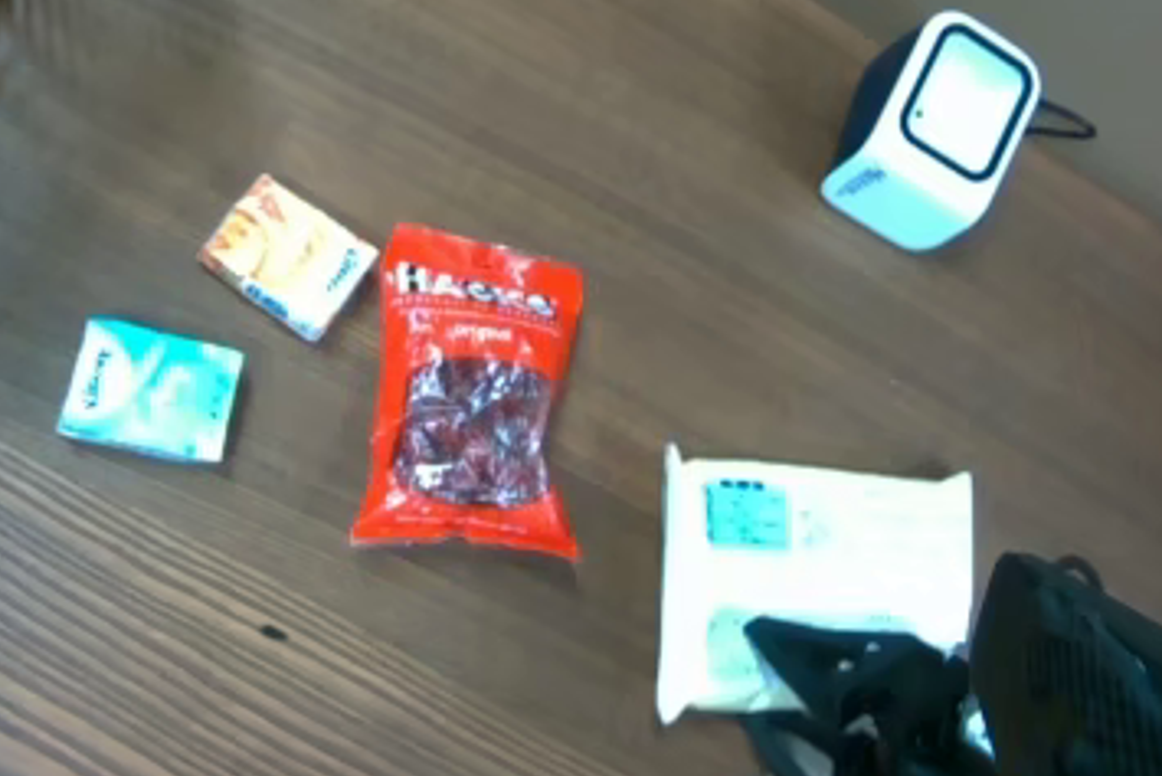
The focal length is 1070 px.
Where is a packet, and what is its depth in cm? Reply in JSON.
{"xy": [479, 302], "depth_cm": 55.0}
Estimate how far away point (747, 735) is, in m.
0.547
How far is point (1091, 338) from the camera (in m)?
0.711
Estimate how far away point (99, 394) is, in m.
0.471
